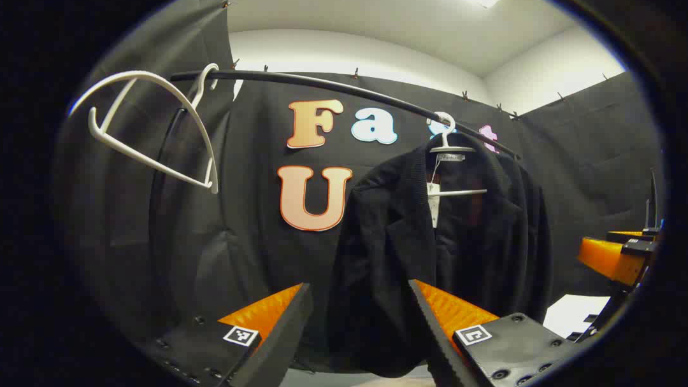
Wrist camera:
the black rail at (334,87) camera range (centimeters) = 29.0
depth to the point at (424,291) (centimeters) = 11.9
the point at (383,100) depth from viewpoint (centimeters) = 32.7
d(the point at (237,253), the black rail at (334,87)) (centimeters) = 89.8
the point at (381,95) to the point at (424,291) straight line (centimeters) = 34.3
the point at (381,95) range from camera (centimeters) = 32.1
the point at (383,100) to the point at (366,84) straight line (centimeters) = 86.0
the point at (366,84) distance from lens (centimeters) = 101.1
